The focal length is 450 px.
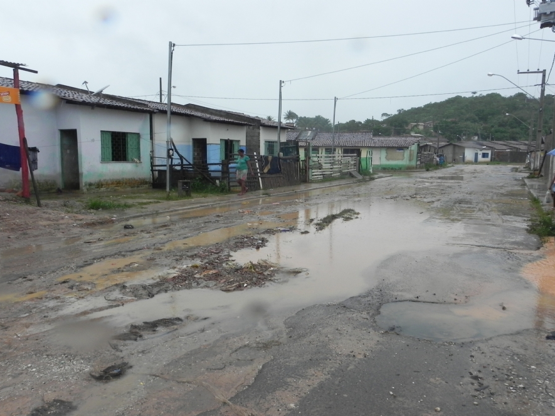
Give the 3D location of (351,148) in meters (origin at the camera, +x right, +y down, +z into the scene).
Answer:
(8.75, -7.02, 53.90)

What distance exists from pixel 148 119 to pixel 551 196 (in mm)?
16647

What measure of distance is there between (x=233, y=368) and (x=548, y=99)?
233 feet

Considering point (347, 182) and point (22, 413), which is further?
point (347, 182)

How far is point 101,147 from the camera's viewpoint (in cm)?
1863

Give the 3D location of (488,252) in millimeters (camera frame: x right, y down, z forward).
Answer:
(3911, 831, 8470)

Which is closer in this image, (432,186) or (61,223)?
(61,223)

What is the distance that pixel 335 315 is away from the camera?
17.0 feet

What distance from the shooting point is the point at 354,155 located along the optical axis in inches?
1418

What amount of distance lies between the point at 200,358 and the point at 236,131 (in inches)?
894

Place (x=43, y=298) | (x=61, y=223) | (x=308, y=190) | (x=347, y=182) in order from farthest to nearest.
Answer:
1. (x=347, y=182)
2. (x=308, y=190)
3. (x=61, y=223)
4. (x=43, y=298)

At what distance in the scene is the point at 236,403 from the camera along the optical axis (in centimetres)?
336

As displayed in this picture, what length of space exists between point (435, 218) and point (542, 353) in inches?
345

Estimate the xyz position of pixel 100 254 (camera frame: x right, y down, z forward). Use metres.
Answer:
(-3.17, 0.83, 8.11)

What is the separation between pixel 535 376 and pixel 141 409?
318cm

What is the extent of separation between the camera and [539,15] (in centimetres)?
1583

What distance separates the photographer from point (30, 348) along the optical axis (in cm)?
421

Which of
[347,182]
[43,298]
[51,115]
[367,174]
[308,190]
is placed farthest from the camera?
[367,174]

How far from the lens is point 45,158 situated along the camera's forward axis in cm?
1758

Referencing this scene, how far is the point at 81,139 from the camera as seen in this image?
1761 centimetres

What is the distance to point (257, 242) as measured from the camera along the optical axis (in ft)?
30.0

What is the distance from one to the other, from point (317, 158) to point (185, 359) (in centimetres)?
2596

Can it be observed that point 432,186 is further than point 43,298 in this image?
Yes
